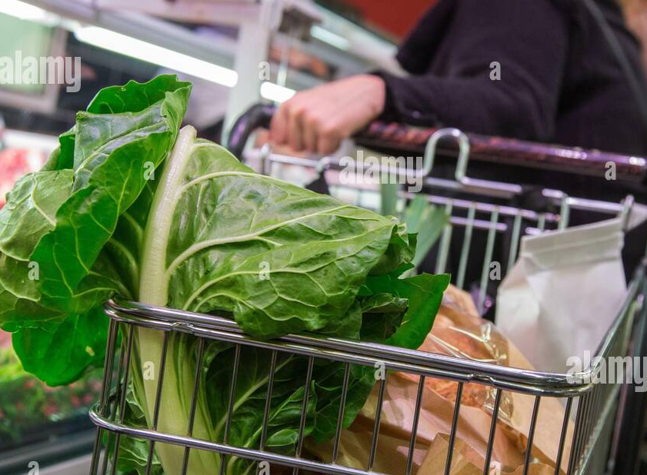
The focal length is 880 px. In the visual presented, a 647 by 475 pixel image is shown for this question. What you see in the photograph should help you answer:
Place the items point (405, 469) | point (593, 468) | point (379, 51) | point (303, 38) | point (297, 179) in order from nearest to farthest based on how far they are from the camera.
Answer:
point (405, 469)
point (593, 468)
point (297, 179)
point (303, 38)
point (379, 51)

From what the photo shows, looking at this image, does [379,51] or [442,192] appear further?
[379,51]

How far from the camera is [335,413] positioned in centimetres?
81

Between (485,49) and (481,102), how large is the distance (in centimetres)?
17

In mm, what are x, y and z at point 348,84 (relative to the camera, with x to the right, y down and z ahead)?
(39, -233, 1337)

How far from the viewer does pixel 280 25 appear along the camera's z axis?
6.50 ft

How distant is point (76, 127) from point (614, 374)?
719 mm

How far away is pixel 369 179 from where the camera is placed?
1.78 metres

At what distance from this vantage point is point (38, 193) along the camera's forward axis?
730mm

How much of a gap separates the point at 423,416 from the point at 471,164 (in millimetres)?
831

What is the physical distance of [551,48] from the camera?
5.48ft

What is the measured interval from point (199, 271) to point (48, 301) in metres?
0.12

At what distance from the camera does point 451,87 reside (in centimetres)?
149

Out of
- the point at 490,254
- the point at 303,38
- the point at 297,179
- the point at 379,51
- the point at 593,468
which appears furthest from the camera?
the point at 379,51

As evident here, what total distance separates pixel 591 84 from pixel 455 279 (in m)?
0.52

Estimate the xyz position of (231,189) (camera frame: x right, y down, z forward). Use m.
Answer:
(-0.08, -0.04, 0.77)

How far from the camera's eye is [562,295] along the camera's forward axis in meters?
1.16

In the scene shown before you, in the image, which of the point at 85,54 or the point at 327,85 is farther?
the point at 85,54

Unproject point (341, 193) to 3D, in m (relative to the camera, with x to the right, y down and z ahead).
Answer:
(0.04, -0.10, 1.95)

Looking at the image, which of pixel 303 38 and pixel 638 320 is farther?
pixel 303 38

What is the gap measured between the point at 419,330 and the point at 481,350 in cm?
20

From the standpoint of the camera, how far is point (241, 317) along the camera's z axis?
2.34 feet

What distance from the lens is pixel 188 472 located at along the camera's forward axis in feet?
2.64
